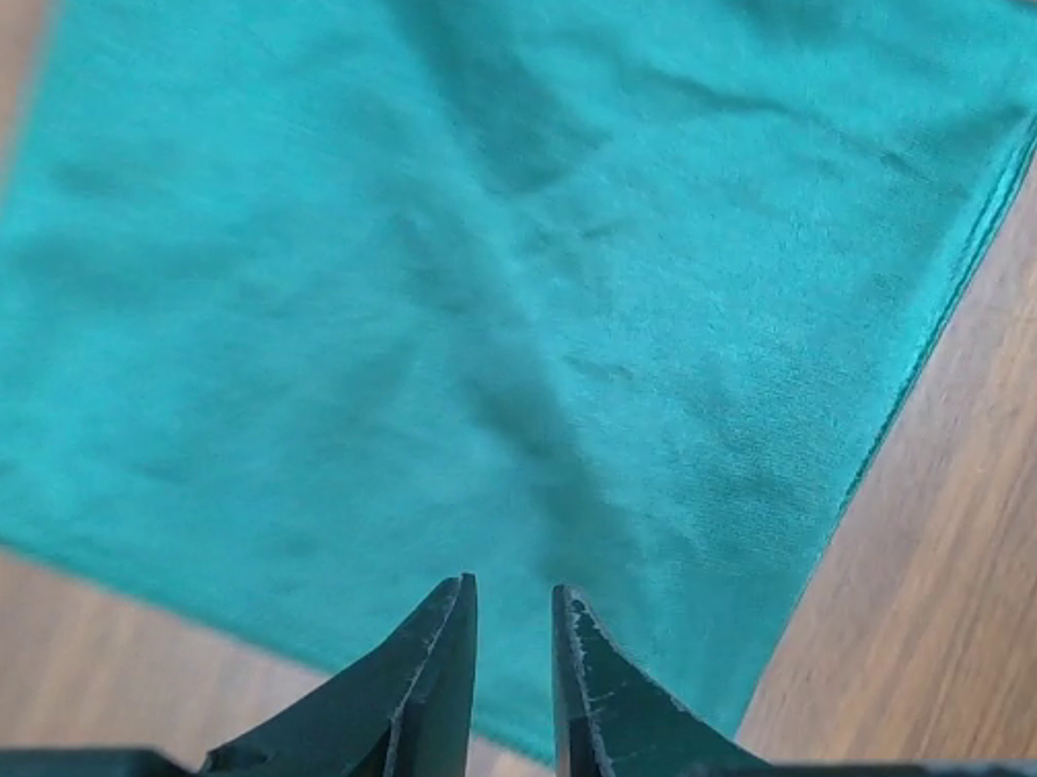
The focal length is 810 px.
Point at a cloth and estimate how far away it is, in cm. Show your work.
Pixel: (389, 278)
Opposite edges: (40, 84), (887, 420)
Size in pixels = √((887 − 40)² + (420 − 84)²) = 911 px
Physical size ≈ 24.9 cm
Distance = focal length × physical size / size in pixels = 810 × 24.9 / 911 = 22.1 cm
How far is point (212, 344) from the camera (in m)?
0.223
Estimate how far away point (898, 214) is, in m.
0.214
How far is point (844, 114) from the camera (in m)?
0.211
